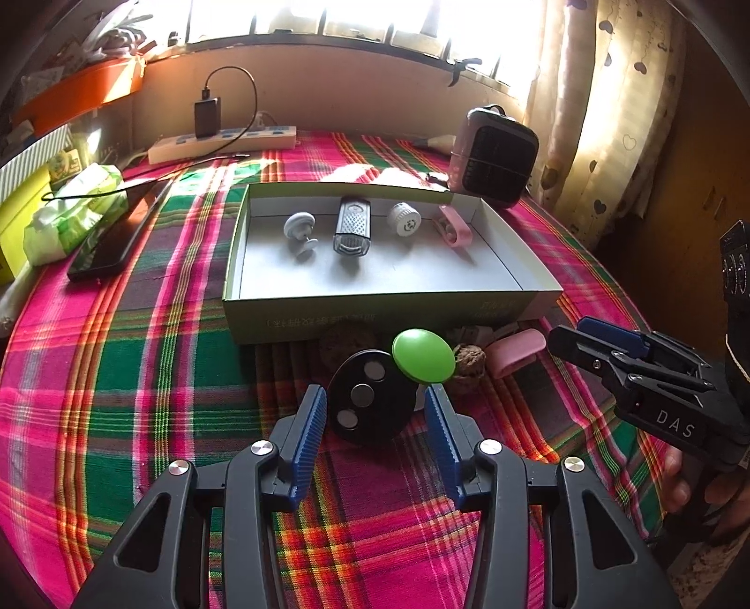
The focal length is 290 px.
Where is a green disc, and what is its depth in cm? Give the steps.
Position in the image: (423, 356)
Edges: (399, 332), (447, 380)
Size in the image = √((447 - 399)² + (380 - 332)²) = 68 px
True size ≈ 3.3 cm
Distance from the camera = focal length × true size / size in the image = 290 × 3.3 / 68 = 14.1 cm
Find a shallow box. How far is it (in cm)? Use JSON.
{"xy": [394, 300], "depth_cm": 15.3}
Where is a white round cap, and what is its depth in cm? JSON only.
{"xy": [404, 219], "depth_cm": 23.9}
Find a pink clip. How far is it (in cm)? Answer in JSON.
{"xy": [453, 226], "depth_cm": 24.9}
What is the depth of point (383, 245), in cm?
23.9
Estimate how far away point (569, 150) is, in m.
0.396
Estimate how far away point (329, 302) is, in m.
0.142
